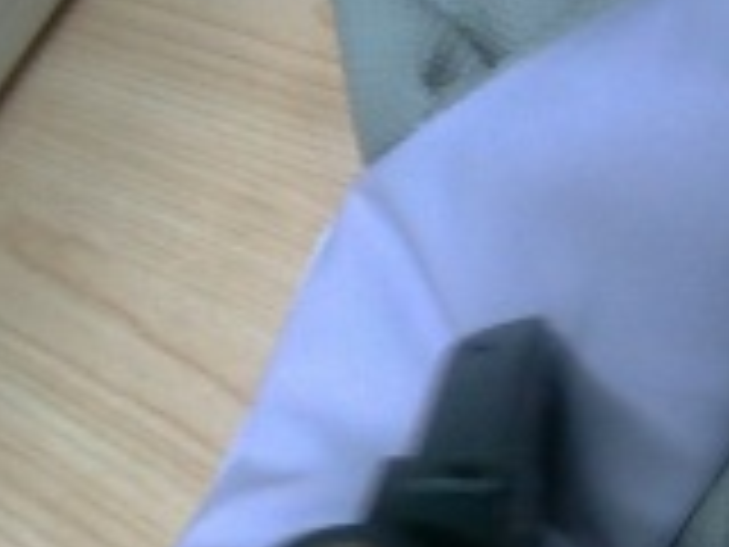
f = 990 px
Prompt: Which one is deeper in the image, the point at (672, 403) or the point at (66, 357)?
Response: point at (66, 357)

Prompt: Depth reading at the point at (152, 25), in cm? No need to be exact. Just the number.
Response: 19

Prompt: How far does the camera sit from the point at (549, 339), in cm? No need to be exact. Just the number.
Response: 9

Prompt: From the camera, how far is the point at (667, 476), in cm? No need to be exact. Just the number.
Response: 9

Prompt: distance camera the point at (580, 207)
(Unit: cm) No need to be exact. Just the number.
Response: 9

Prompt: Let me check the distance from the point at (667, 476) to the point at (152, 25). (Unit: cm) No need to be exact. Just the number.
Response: 13

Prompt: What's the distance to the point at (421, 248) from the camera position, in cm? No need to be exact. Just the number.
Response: 11

